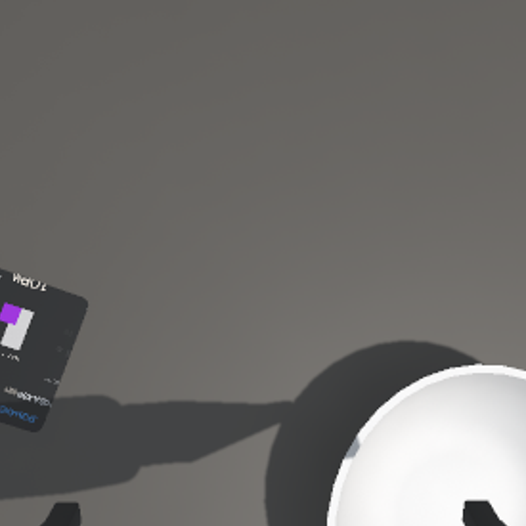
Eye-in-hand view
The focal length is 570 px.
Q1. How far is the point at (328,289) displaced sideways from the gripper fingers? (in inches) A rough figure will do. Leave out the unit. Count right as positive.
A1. 1

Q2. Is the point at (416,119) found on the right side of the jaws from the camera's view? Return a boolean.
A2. True

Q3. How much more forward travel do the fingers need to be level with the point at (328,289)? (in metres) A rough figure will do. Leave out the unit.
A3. 0.09

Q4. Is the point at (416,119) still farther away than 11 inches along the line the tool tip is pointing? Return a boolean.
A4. False

